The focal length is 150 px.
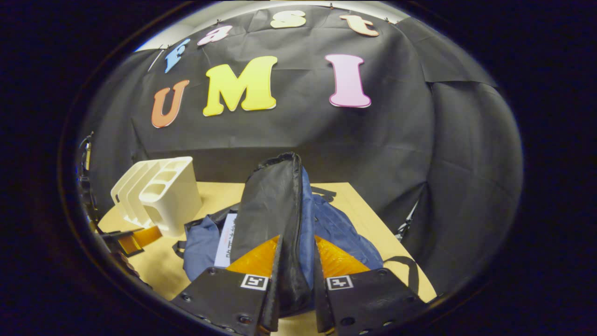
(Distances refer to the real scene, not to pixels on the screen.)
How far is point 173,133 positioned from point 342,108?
0.830 m

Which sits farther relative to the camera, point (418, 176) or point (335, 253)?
point (418, 176)

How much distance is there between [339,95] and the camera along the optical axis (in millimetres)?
464

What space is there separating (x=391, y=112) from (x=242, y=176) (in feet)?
2.348

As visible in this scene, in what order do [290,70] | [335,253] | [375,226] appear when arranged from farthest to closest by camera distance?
1. [290,70]
2. [375,226]
3. [335,253]

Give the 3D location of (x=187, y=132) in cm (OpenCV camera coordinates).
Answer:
(-53.7, -27.9, 58.1)

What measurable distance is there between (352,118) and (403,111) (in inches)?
9.82

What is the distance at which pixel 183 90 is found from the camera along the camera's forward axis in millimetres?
506

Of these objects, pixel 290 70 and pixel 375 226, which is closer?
pixel 375 226

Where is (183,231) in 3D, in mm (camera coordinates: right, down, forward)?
(-307, 155, 313)

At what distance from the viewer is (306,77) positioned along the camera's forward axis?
1.531 ft

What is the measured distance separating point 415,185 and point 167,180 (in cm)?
97.5

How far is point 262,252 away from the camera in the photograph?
102mm

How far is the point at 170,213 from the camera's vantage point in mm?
267

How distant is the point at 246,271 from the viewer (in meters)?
0.074

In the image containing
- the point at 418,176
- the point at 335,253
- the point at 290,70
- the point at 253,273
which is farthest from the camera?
the point at 418,176

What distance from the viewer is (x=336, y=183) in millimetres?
688

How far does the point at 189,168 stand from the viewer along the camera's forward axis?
0.385 metres

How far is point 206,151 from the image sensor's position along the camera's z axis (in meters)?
0.608

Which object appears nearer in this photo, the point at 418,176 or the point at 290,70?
the point at 290,70

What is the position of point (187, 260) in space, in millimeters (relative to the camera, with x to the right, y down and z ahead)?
(-214, 177, 204)

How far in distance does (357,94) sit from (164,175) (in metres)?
0.722

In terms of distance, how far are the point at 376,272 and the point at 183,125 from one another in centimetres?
88.7
